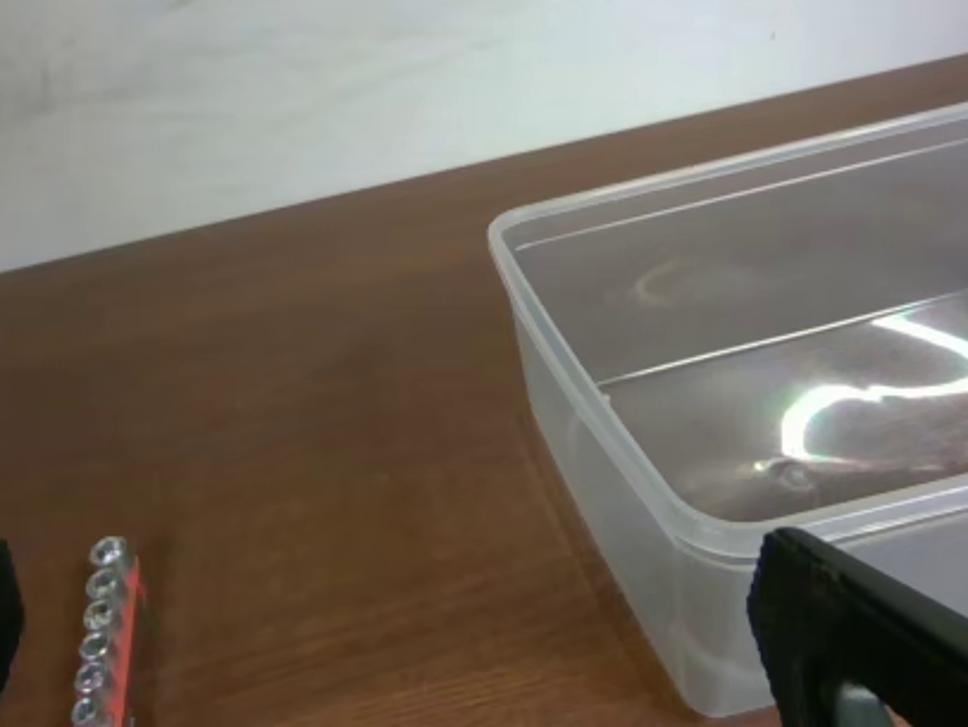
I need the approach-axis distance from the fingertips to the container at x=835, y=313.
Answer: roughly 26.3 cm
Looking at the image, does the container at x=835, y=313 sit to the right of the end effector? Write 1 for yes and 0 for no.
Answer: 1
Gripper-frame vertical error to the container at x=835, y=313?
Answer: down: 9.8 cm
